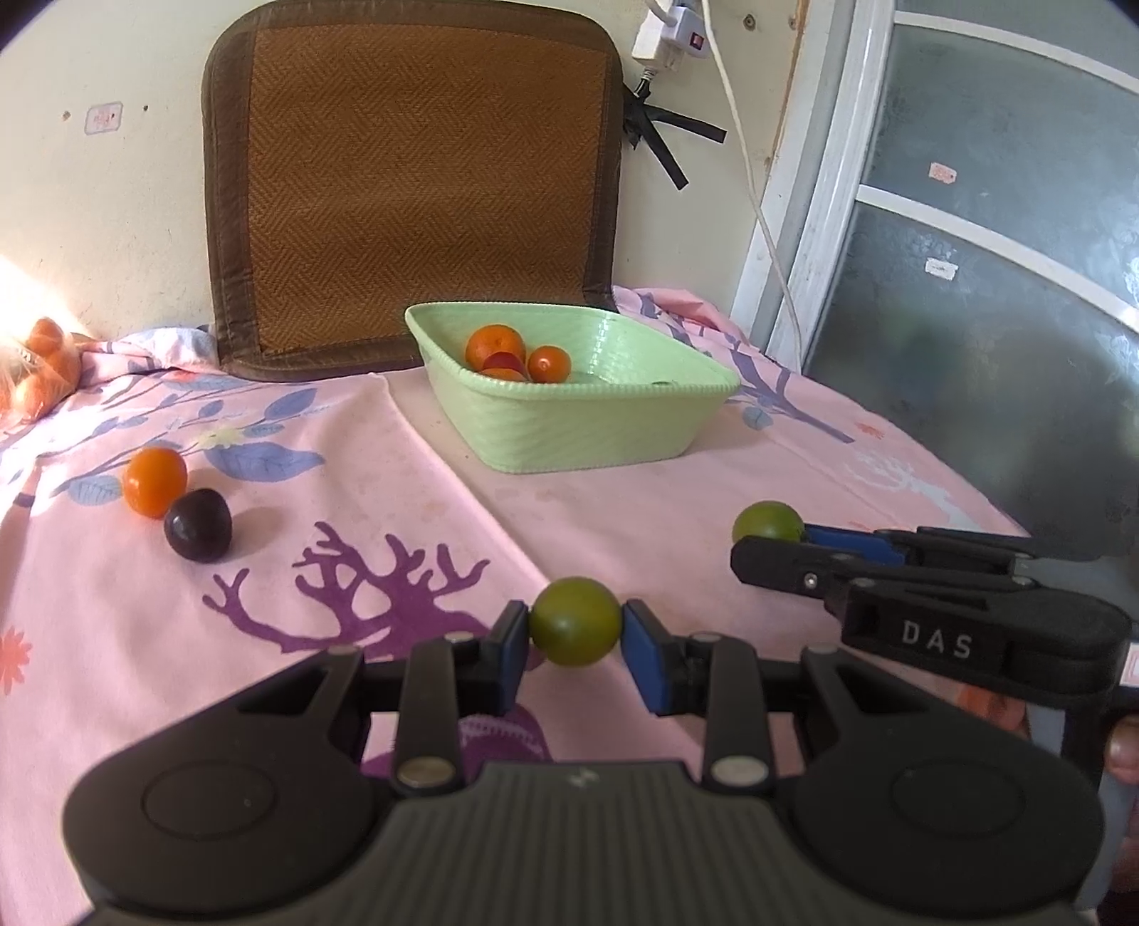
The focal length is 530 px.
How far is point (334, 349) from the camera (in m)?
0.361
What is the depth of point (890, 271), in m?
0.524
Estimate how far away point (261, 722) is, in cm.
6.2
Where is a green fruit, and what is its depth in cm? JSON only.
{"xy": [576, 621], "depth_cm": 14.3}
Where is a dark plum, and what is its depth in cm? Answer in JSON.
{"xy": [197, 526], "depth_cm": 16.0}
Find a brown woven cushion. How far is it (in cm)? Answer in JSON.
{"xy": [420, 178], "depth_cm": 37.7}
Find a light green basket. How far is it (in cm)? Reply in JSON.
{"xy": [591, 427], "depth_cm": 26.0}
